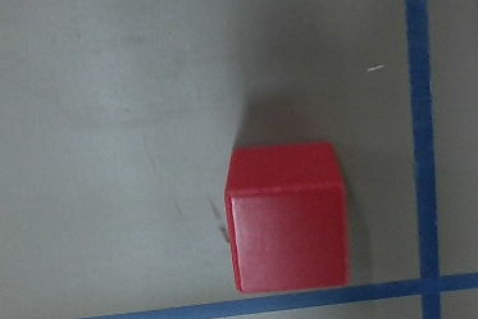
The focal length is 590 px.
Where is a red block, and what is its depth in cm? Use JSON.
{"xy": [286, 213], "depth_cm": 24.7}
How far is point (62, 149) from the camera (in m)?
0.287
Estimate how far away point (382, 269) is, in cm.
31.2
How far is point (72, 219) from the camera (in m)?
0.301
